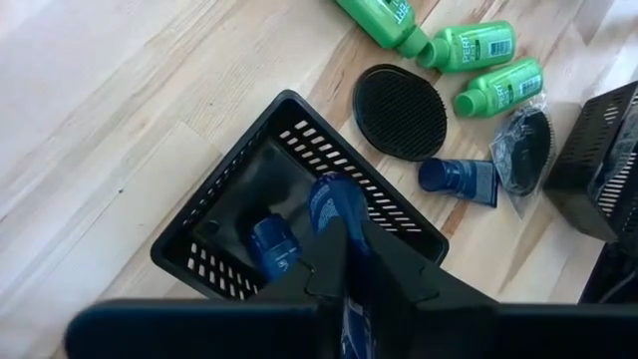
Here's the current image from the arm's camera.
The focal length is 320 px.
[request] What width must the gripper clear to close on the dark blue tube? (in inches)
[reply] 1.3 inches.
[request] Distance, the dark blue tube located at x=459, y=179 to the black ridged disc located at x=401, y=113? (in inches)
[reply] 2.9 inches.
